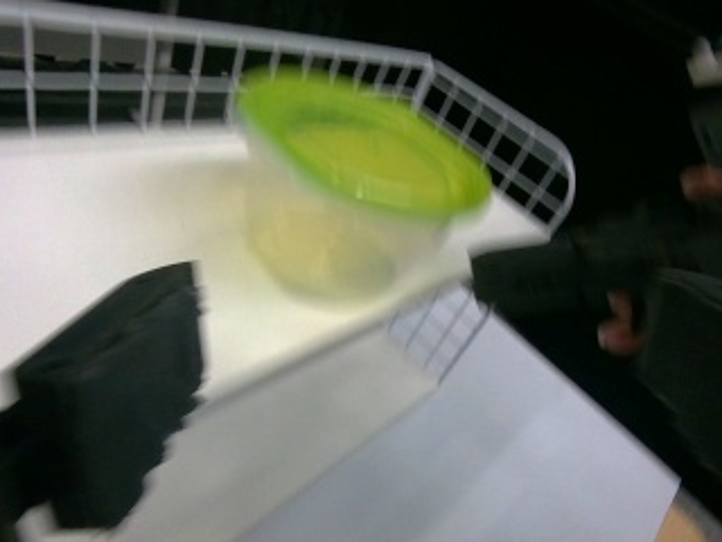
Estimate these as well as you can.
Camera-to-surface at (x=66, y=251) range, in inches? 7.7 in
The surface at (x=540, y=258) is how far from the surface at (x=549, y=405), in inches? 14.8 in
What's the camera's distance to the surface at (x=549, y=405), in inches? 20.3 in
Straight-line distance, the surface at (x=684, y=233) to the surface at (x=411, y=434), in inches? 11.6 in
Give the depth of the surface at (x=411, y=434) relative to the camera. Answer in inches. 16.6 in
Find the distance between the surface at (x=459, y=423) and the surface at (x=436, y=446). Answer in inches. 1.5 in
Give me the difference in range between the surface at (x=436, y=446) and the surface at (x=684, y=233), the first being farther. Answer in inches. 9.3 in
